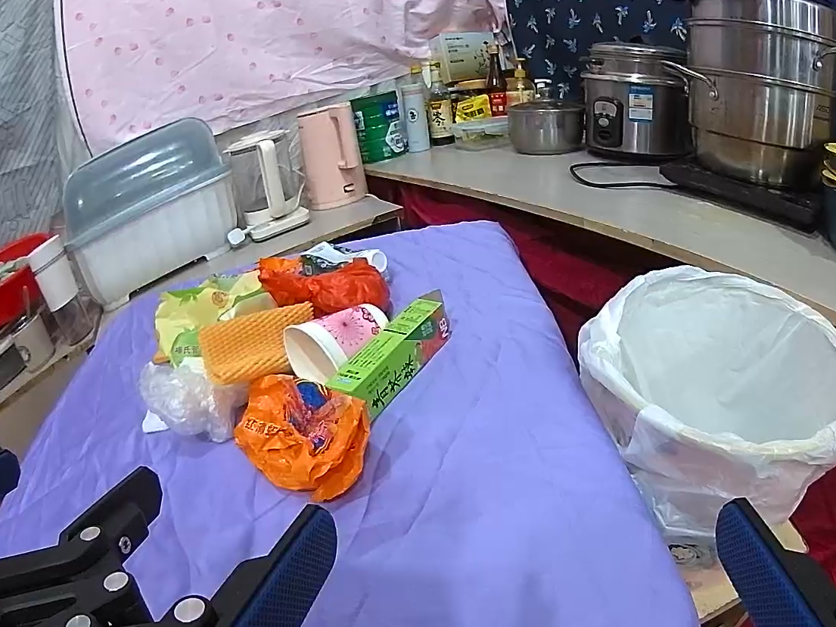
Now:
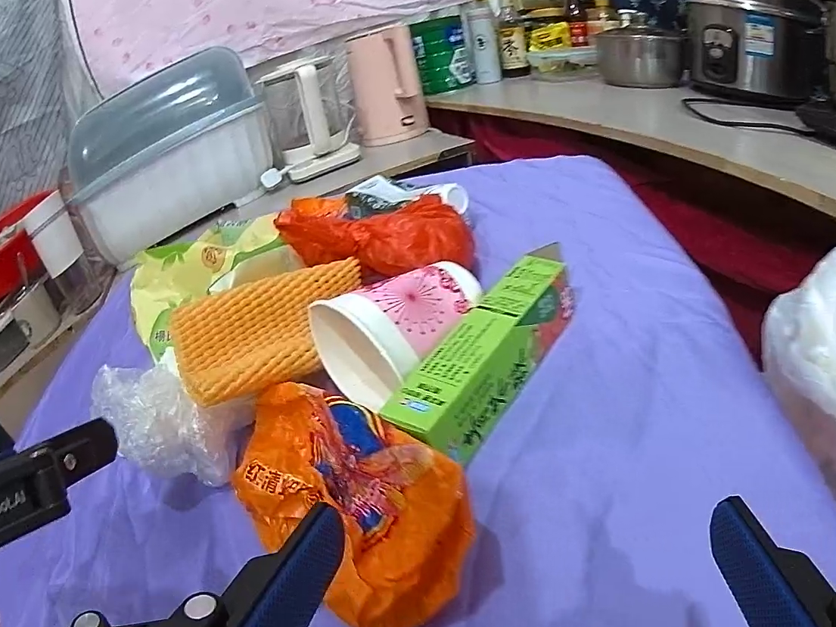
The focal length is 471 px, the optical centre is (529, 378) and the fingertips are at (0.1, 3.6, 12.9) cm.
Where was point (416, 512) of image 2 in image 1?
[342, 429]
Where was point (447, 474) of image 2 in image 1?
[357, 405]
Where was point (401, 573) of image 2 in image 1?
[332, 458]
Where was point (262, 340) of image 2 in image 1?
[253, 350]
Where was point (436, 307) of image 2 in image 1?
[359, 331]
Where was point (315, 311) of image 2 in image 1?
[288, 332]
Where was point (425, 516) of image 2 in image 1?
[346, 429]
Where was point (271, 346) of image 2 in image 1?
[259, 354]
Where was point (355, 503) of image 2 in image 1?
[310, 436]
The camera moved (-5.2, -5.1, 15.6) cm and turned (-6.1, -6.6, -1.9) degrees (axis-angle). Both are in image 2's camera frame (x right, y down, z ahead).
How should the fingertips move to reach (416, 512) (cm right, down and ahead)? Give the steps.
Match in image 1: (342, 429)
Lens distortion: small
With the camera's turn undone = (342, 429) rotated by (6.1, 6.6, 1.9) degrees = (402, 373)
Shift in y = 373 - 512 = -139 px
Pixels from centre = 373 - 378 = -5 px
Depth = (focal length * move down - pixels from centre * move ahead) / shift = (471 * (-5.1) - (-5) * 15.6) / (-139) = (-2402.1 - (-78)) / (-139) = -2324.1 / (-139) = 16.7 cm
Right of the camera ~ -4.2 cm
Down from the camera ~ 5.0 cm
From the fingertips = (right, down, depth) - fingertips = (-4.2, 5.0, 16.7) - (0.1, 3.6, 12.9) = (-4.3, 1.4, 3.8) cm
Would the fingertips close on that exact spot? no
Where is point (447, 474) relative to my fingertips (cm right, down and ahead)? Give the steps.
Match in image 1: (357, 405)
Lens distortion: small
With the camera's turn undone = (357, 405) rotated by (6.1, 6.6, 1.9) degrees = (416, 350)
Shift in y = 350 - 474 = -124 px
Pixels from centre = 350 - 378 = -28 px
Depth = (focal length * move down - pixels from centre * move ahead) / shift = (471 * (-5.1) - (-28) * 15.6) / (-124) = (-2402.1 - (-436.8)) / (-124) = -1965.3 / (-124) = 15.8 cm
Right of the camera = (x - centre x) * depth / focal length = (447 - 529) * 15.8 / 471 = -2.8 cm
Down from the camera = (y - centre y) * depth / focal length = (474 - 378) * 15.8 / 471 = 3.2 cm
From the fingertips = (right, down, depth) - fingertips = (-2.8, 3.2, 15.8) - (0.1, 3.6, 12.9) = (-2.9, -0.4, 2.9) cm
Would the fingertips close on that exact spot? no
